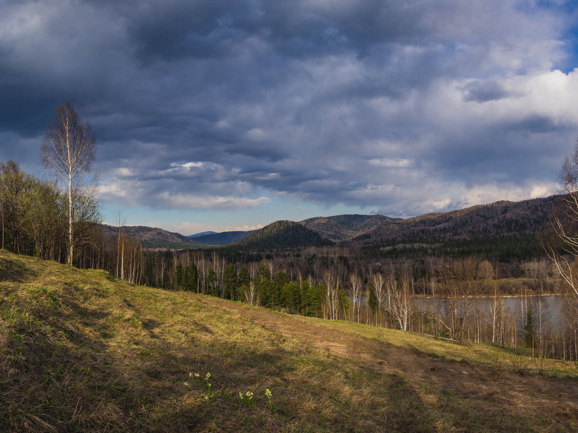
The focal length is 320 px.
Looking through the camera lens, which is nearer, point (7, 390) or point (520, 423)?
point (7, 390)

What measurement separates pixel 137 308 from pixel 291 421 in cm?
988

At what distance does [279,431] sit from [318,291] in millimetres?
53803

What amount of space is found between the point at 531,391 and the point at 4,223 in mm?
49444

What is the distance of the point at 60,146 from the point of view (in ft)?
81.1

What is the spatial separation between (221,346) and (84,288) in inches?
274

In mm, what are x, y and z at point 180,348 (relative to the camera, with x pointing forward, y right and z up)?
(9437, -3195, -3923)

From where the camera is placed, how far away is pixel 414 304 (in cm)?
5528

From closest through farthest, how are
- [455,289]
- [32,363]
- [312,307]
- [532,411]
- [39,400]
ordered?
[39,400]
[32,363]
[532,411]
[455,289]
[312,307]

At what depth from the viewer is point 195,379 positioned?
7.18 m

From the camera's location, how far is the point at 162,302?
16601 millimetres

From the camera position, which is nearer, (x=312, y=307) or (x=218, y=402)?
(x=218, y=402)

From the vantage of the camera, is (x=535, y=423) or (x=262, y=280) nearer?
(x=535, y=423)

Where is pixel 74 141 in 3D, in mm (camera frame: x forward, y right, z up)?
(24999, -16640, 5849)

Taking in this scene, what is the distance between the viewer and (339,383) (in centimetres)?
875

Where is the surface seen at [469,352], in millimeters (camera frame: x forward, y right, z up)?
(18457, 10663, -8025)

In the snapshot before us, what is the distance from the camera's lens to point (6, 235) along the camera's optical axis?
42.6 m

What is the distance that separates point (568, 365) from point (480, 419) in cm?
1211

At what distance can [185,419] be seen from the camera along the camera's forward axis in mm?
5364

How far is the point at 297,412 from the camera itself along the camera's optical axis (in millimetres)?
6368

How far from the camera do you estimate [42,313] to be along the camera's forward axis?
27.0 feet

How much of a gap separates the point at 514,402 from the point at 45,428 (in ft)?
33.4

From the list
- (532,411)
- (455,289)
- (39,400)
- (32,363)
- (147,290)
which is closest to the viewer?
(39,400)
